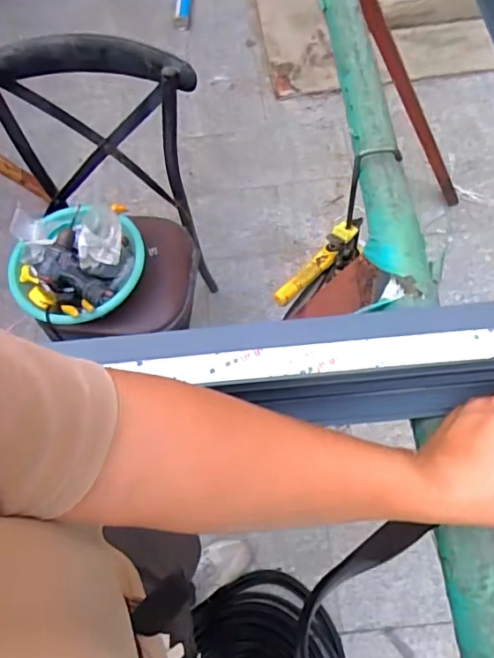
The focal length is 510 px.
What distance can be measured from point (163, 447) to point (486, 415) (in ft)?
0.823

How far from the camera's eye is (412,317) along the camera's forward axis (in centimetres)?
41.6

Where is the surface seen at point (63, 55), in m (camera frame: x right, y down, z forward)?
(-0.371, -0.552, 1.025)

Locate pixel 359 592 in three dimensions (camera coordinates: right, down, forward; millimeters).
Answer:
(293, 686, 1324)

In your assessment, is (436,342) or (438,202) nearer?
(436,342)

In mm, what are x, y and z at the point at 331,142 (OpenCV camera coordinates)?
(315, -699, 1903)

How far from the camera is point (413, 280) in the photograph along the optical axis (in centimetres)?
51.1

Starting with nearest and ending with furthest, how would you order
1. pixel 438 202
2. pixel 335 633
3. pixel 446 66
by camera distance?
1. pixel 335 633
2. pixel 438 202
3. pixel 446 66

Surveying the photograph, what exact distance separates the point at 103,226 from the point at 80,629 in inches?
37.14

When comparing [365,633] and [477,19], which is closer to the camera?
[365,633]

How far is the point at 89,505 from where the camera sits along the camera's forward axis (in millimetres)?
308

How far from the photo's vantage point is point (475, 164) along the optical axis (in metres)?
1.843

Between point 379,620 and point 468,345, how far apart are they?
1.160 meters

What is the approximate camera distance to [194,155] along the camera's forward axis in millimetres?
1900

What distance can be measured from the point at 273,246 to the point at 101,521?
1564 mm

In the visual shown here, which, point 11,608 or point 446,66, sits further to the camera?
point 446,66

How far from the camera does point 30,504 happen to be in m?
0.276

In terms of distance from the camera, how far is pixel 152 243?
1.289 m

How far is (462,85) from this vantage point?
1.948m

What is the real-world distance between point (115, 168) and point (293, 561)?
144.2 cm

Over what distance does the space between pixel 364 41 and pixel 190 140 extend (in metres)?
1.357

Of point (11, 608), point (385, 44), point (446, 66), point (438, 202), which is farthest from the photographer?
point (446, 66)

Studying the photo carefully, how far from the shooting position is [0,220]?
75.55 inches
